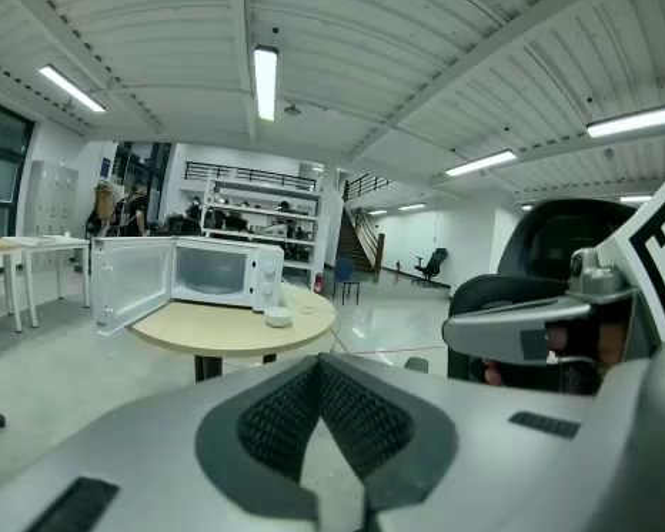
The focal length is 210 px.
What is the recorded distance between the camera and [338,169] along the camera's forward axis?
4.16 metres

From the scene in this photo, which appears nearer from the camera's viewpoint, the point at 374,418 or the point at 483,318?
the point at 374,418

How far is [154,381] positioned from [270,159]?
5098 millimetres

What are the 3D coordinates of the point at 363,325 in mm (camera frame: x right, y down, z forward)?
(438, 855, 3028)

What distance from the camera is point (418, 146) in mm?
3297

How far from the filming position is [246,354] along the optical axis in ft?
1.83

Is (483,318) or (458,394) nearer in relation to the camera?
(458,394)

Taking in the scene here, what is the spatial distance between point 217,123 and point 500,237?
21.016ft

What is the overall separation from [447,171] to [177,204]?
603.3 centimetres

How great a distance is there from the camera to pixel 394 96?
84.08 inches

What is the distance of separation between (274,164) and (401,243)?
3.91 meters

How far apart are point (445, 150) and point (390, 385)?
13.686ft

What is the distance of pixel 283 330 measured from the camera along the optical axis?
72.0 cm

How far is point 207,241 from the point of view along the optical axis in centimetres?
74.1

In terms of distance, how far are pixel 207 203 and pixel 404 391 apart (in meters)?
3.66

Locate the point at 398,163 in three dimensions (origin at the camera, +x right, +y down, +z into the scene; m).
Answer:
(1.428, -2.150, 4.181)

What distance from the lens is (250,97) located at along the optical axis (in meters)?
2.04

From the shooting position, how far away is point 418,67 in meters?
1.58

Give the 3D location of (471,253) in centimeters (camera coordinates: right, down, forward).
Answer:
(339.5, -26.9, 480.9)

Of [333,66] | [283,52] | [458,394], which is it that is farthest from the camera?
[333,66]

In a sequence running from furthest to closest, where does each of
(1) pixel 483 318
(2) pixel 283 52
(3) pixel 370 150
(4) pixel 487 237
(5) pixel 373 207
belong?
1. (5) pixel 373 207
2. (4) pixel 487 237
3. (3) pixel 370 150
4. (2) pixel 283 52
5. (1) pixel 483 318

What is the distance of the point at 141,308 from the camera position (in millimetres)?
534

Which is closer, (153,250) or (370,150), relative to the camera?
(153,250)
